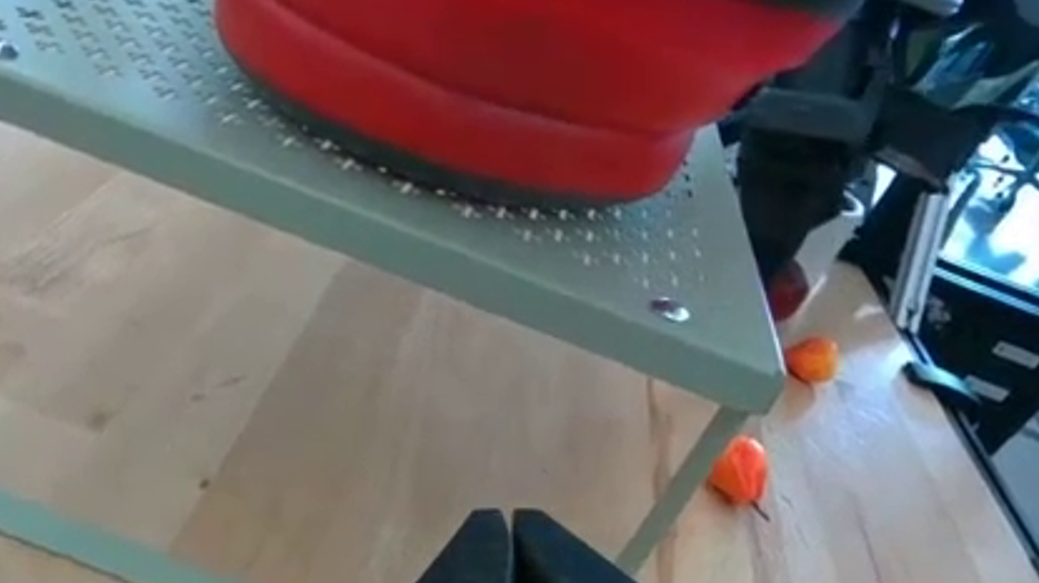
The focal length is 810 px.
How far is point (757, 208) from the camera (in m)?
0.463
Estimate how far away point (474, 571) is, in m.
0.084
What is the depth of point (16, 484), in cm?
28.3
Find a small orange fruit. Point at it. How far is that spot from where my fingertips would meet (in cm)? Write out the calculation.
Where the fingertips would meet: at (504, 538), depth ≈ 11.0 cm
Small orange fruit: at (737, 479), depth ≈ 39.5 cm
Forward = object depth - fingertip depth = 39.5 - 11.0 = 28.5 cm
Right of the fingertips ≈ 14.0 cm
Down from the fingertips ≈ 2.1 cm
Straight-line distance = √(forward² + right² + down²) = √(28.5² + 14.0² + 2.1²) = 31.8 cm
